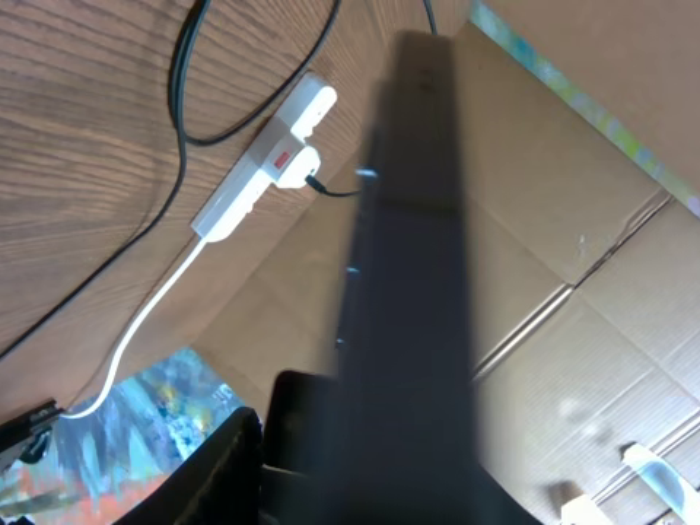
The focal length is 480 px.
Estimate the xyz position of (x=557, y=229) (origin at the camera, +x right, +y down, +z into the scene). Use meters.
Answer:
(0.347, -0.055, 0.798)

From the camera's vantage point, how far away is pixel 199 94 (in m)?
0.34

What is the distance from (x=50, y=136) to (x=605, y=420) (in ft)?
2.95

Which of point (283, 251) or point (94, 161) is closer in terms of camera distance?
point (94, 161)

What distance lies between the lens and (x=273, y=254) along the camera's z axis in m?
0.91

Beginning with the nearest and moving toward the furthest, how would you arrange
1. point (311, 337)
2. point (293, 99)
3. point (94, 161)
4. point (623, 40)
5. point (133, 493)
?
point (94, 161) → point (293, 99) → point (623, 40) → point (311, 337) → point (133, 493)

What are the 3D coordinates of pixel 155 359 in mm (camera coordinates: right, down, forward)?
(-333, 166, 800)

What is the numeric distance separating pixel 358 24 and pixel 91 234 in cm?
31.8

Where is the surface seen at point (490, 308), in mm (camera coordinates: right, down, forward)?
(245, 80, 835)

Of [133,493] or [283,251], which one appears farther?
[133,493]

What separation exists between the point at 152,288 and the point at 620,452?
81.0 centimetres

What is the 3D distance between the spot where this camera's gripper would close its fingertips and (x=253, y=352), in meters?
0.88

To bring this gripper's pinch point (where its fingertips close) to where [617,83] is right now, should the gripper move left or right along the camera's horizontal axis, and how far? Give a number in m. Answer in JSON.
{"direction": "right", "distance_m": 0.356}

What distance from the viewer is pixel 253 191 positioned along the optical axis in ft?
1.65

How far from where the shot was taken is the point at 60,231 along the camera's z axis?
326 millimetres

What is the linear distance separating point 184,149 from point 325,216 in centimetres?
54.1

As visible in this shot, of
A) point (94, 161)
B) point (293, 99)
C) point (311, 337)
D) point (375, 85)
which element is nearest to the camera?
point (94, 161)

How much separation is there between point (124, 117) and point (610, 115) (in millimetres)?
699

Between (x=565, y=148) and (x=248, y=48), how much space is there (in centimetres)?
61.0

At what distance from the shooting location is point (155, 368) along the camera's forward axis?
989 mm

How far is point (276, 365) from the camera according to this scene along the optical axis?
93.7cm

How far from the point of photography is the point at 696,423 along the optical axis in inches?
31.17

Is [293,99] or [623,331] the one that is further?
[623,331]

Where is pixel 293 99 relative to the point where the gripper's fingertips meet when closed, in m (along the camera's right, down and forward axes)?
(-0.052, -0.193, 0.366)

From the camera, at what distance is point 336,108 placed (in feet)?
1.97

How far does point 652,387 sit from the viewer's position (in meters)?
0.80

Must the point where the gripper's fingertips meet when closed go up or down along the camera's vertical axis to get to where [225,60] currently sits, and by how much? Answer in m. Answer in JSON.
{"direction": "up", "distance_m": 0.180}
